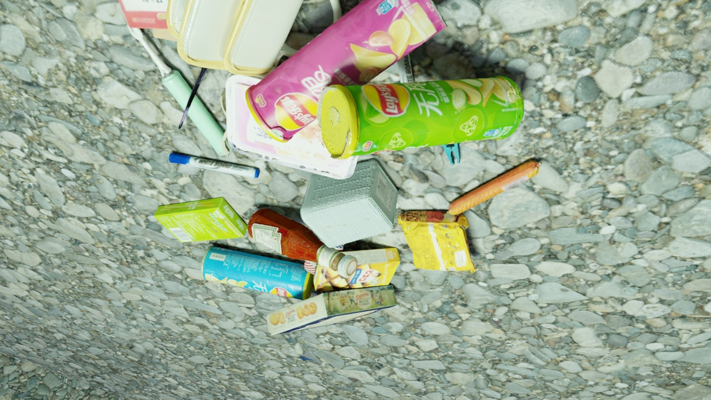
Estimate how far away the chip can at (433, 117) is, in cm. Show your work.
Opposite edges: (318, 122), (523, 112)
Actual size across the view ≈ 21.4 cm
Size in pixels = √((523 - 318)² + (122 - 112)²) = 205 px
Focal length ≈ 510 px
Depth = focal length × actual size / size in pixels = 510 × 21.4 / 205 = 53.2 cm
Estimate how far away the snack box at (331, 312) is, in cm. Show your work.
Opposite edges: (266, 319), (395, 296)
Actual size across the view ≈ 25.1 cm
Size in pixels = √((395 - 266)² + (319 - 296)²) = 131 px
Depth = focal length × actual size / size in pixels = 510 × 25.1 / 131 = 97.7 cm
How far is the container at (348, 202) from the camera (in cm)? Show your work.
Opposite edges: (301, 217), (397, 190)
Actual size across the view ≈ 14.6 cm
Size in pixels = √((397 - 301)² + (217 - 190)²) = 100 px
Depth = focal length × actual size / size in pixels = 510 × 14.6 / 100 = 74.5 cm
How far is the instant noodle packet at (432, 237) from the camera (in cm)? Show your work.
Opposite edges: (398, 223), (468, 223)
Actual size across the view ≈ 11.1 cm
Size in pixels = 468 - 398 = 70 px
Depth = focal length × actual size / size in pixels = 510 × 11.1 / 70 = 80.9 cm
